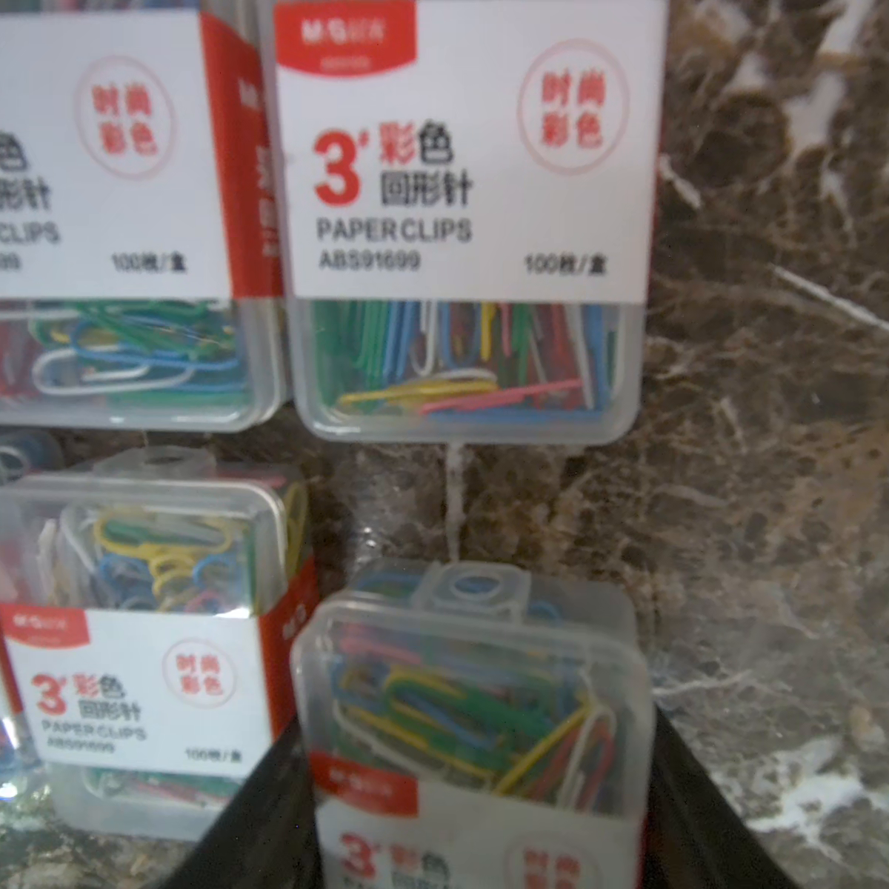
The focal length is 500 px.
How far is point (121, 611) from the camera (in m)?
0.086
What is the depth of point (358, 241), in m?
0.066
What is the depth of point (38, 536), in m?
0.086
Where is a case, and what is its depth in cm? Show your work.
Position in the image: (531, 754)
Opposite edges: (301, 725), (652, 721)
Apparent size = √((652 - 301)² + (725 - 721)²) = 351 px
Actual size ≈ 5.0 cm
Distance from the camera = focal length × actual size / apparent size = 500 × 5.0 / 351 = 7.1 cm
